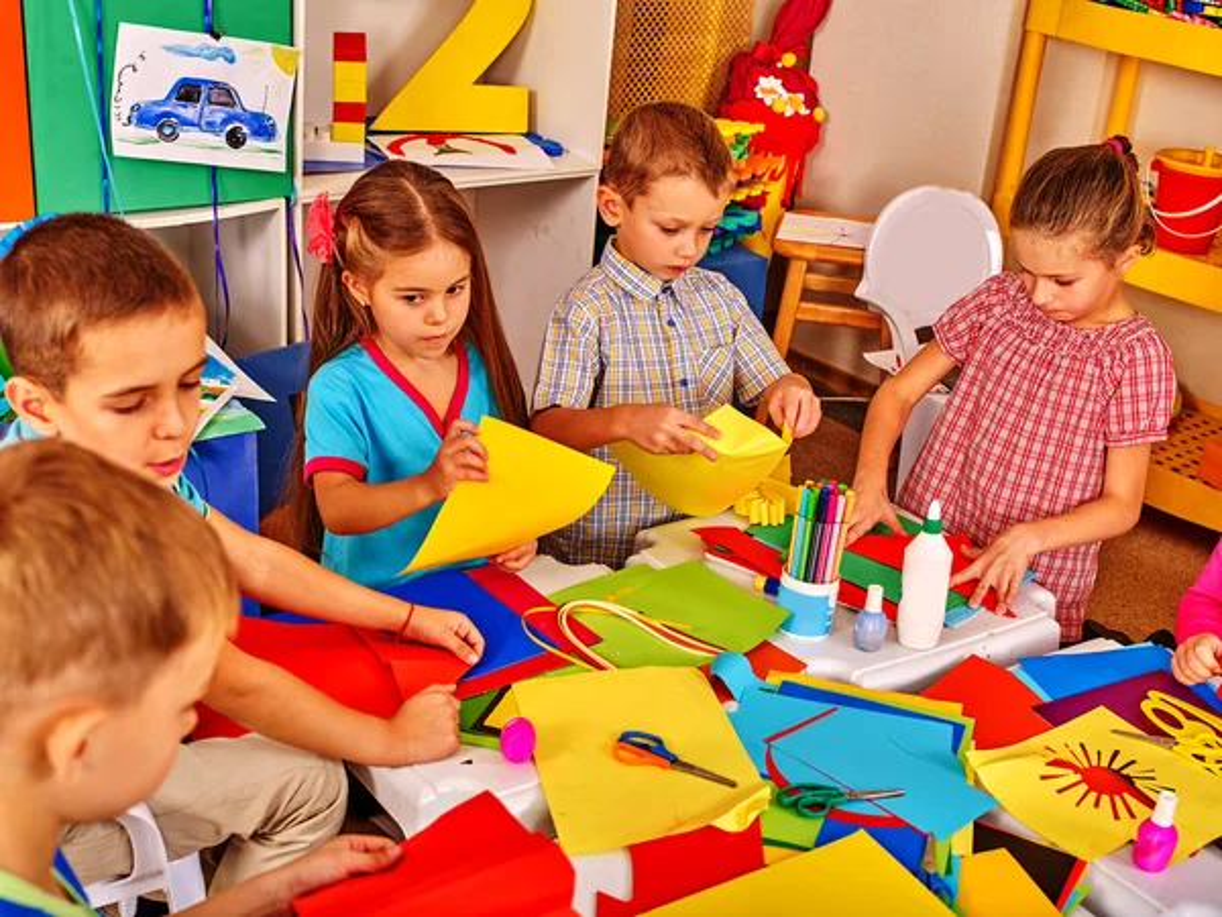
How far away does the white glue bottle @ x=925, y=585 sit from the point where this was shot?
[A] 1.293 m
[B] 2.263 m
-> B
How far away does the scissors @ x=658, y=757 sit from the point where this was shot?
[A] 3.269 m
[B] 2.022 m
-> B
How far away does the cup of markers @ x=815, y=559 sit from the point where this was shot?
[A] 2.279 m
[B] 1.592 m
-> A
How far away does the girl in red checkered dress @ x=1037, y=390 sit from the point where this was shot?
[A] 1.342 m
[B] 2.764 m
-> B
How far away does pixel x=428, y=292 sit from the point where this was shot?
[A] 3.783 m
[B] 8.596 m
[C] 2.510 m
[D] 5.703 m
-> C
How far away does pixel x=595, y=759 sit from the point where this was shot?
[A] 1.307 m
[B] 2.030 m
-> B
